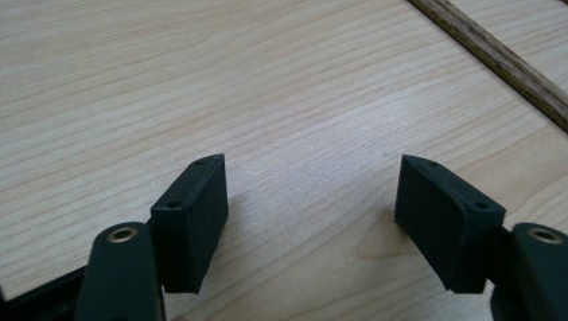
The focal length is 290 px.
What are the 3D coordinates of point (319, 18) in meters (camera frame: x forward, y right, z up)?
(0.164, 0.020, 0.081)

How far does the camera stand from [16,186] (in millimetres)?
112

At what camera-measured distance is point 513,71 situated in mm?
139

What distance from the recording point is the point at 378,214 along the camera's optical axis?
0.108 metres

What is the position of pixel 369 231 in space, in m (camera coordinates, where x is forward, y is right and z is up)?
(0.104, 0.031, -0.025)

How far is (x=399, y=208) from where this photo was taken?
0.332 feet

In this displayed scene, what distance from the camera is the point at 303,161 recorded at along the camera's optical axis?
118mm

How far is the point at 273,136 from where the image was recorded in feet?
0.408

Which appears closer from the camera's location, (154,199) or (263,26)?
(154,199)

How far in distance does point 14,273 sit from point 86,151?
4.8cm

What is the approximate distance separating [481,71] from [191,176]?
0.147 m

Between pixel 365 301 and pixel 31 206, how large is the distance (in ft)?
0.407

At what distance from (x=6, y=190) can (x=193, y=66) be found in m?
0.091

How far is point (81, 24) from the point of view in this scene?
0.160 meters

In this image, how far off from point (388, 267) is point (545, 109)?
0.106 metres

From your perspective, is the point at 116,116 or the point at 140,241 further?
the point at 116,116

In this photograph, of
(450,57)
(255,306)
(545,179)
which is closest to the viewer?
(255,306)

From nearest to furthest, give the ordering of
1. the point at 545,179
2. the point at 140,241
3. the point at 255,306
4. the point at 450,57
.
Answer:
the point at 140,241 → the point at 255,306 → the point at 545,179 → the point at 450,57

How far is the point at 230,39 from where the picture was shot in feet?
0.508

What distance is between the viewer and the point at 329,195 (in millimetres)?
111

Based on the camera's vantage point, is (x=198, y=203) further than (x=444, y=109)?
No

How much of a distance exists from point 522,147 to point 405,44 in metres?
0.073

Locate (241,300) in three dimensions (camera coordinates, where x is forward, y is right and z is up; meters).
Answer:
(0.093, -0.014, -0.045)
